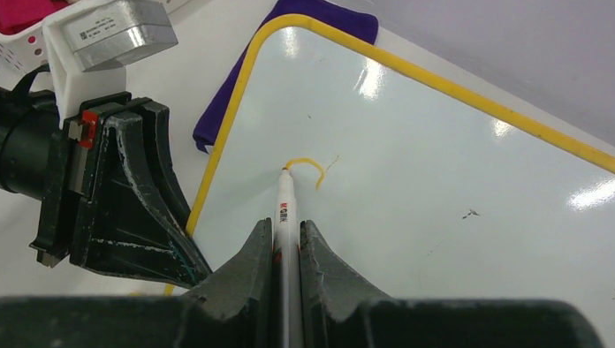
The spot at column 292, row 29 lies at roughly 18.1 cm from the camera.
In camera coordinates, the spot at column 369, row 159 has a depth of 18.5 cm.
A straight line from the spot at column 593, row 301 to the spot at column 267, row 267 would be 15.4 cm long.
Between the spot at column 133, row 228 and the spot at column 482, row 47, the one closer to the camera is the spot at column 133, row 228.
